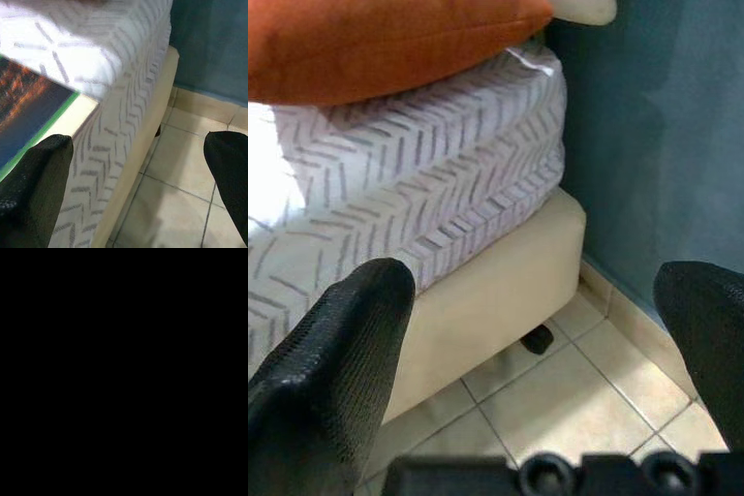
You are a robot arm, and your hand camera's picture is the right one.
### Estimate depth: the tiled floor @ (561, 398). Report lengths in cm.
66.5 centimeters.

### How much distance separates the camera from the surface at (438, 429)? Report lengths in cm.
Somewhere near 65.4 centimeters.

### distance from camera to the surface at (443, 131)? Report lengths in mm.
It's 353 millimeters away.

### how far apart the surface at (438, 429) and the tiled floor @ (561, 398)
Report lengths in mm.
approx 198 millimeters

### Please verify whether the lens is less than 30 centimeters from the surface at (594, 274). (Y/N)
N

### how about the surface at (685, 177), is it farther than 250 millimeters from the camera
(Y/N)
Y

